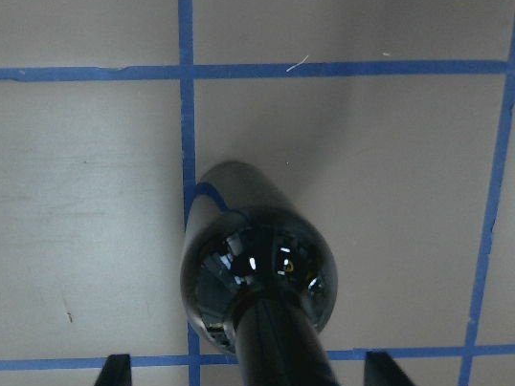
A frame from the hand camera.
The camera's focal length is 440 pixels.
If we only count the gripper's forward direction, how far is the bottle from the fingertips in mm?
21 mm.
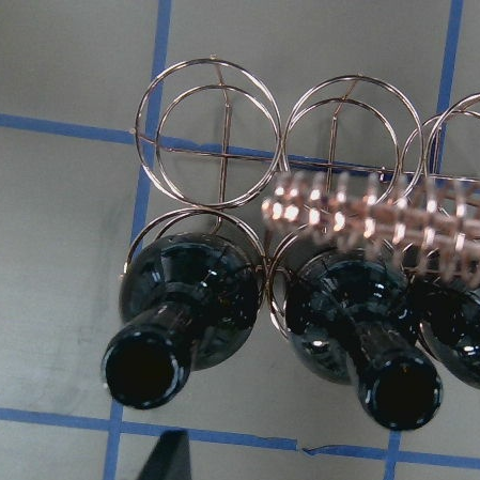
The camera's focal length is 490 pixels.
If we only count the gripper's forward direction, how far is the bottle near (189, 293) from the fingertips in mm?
63 mm.
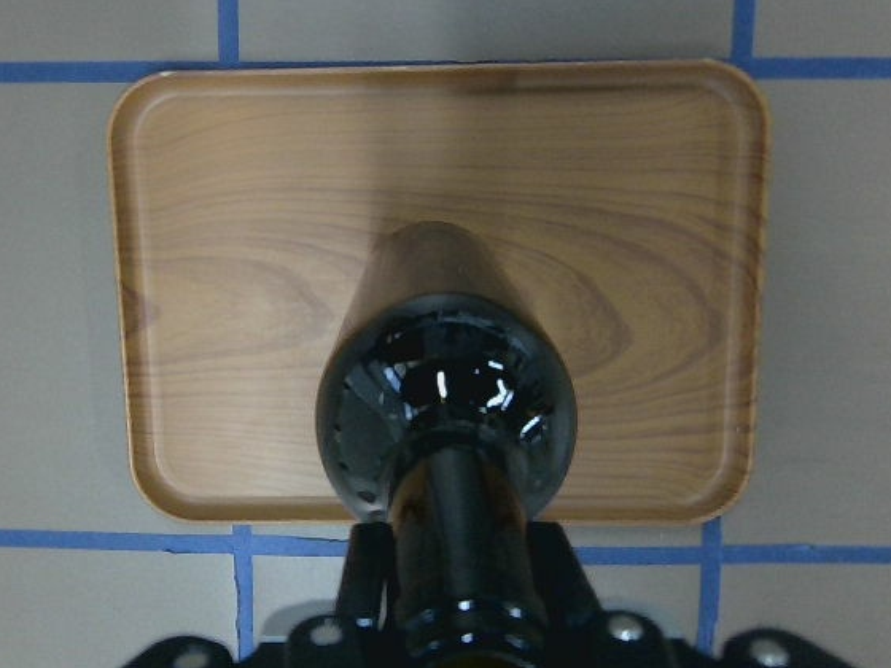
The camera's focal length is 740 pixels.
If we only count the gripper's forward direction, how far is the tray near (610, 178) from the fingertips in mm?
199 mm.
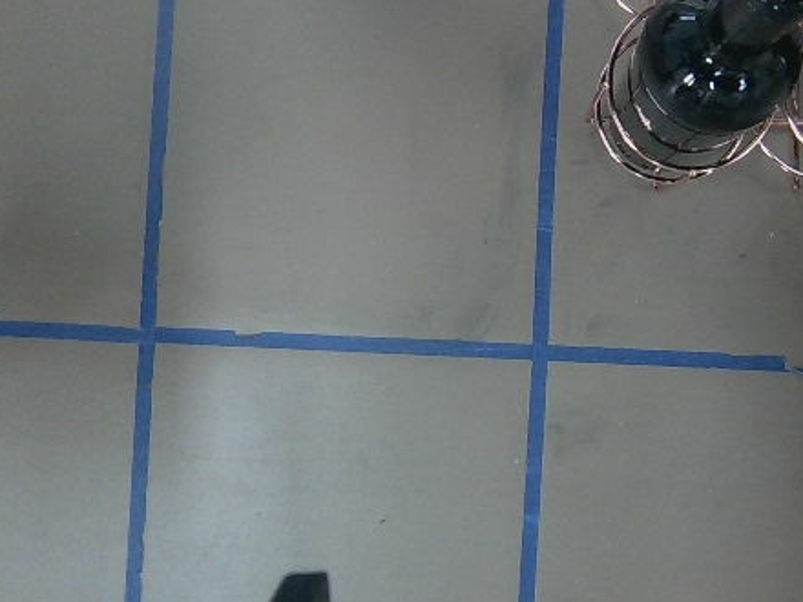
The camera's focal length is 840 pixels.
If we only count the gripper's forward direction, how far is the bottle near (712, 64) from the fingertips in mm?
202 mm.
